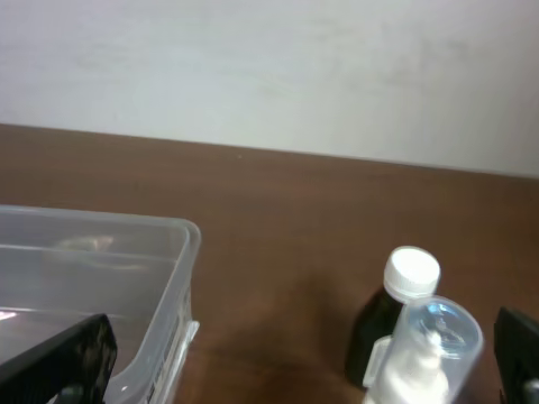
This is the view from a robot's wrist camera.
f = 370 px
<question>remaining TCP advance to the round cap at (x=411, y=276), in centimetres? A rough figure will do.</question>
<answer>~10 cm</answer>
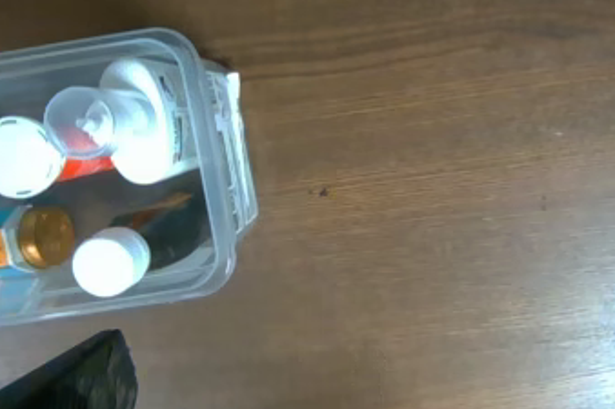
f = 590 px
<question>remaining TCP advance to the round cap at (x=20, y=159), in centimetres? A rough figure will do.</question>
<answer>~15 cm</answer>
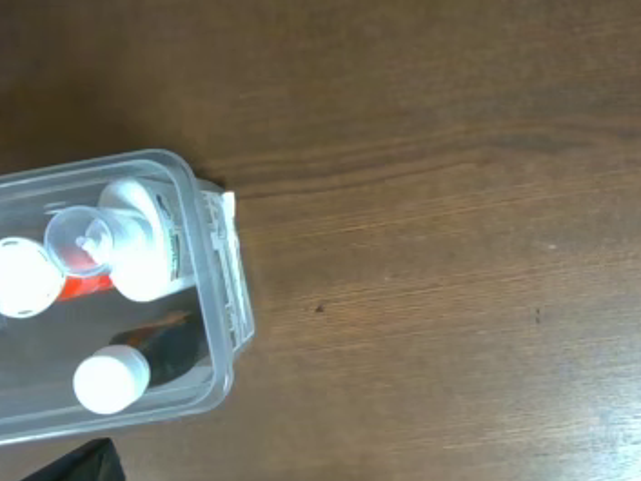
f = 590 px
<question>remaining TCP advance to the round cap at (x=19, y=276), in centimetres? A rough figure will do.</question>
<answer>~15 cm</answer>
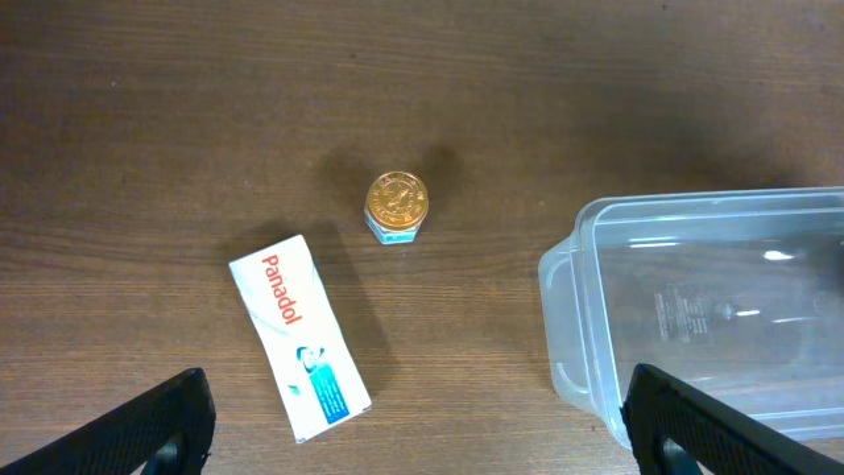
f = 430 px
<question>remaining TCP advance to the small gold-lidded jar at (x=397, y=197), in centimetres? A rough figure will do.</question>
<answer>~19 cm</answer>
